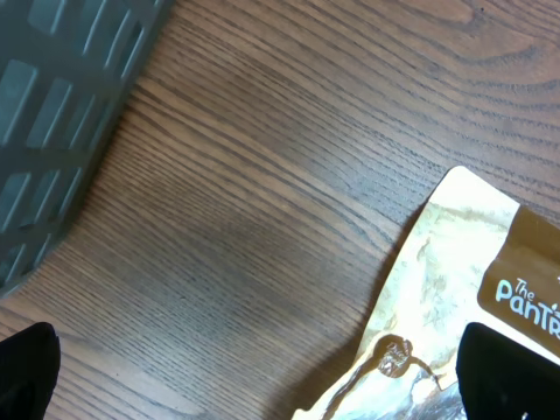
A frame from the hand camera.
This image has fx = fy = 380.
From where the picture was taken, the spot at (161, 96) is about 9 inches away.
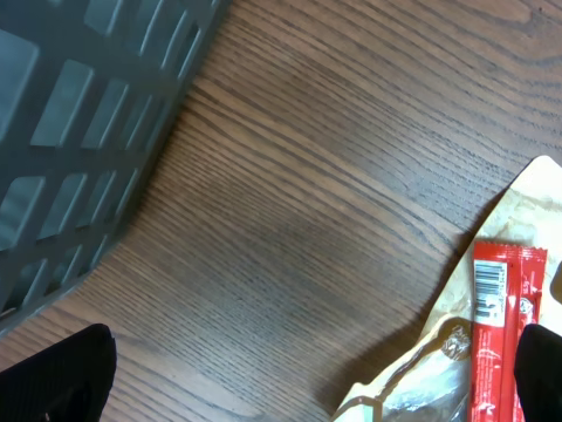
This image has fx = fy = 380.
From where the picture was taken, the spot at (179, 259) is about 9 inches away.
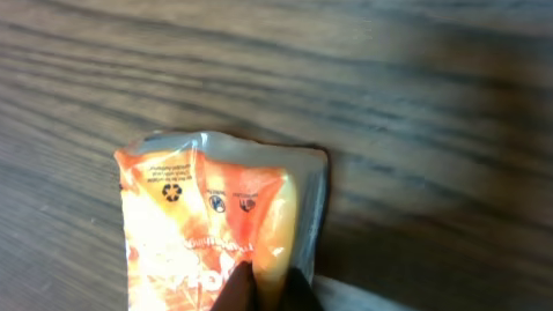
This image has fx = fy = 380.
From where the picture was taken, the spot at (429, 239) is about 4 inches away.
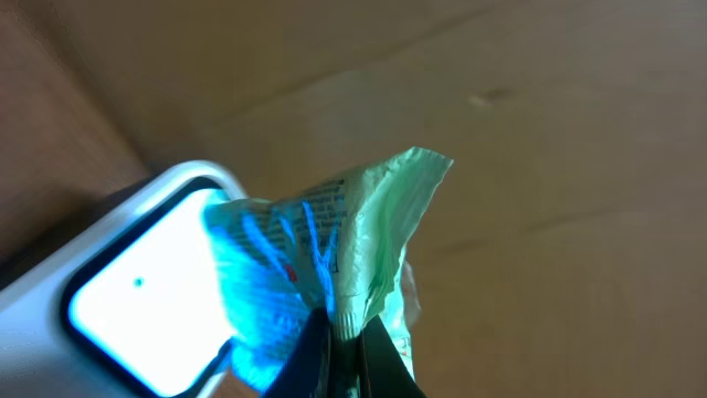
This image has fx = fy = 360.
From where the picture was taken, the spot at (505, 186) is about 9 inches away.
